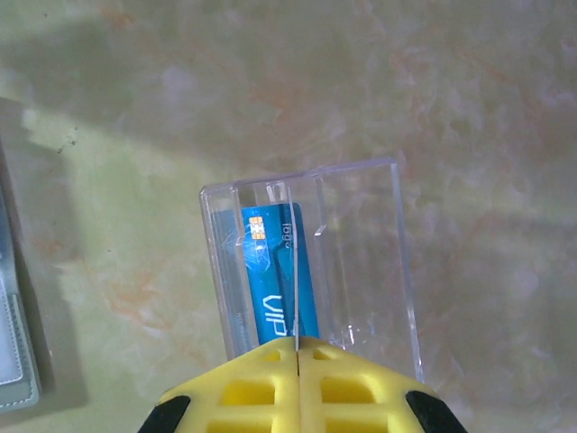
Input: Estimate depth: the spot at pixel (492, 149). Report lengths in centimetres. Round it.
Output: About 22 cm
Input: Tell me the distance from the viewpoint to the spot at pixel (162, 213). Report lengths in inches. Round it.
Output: About 7 in
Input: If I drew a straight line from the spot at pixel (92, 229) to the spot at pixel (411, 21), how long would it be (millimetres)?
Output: About 216 mm
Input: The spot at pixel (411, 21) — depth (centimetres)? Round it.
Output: About 21 cm
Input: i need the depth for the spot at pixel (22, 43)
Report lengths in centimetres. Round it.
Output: About 17 cm
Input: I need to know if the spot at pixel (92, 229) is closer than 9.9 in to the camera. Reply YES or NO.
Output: YES
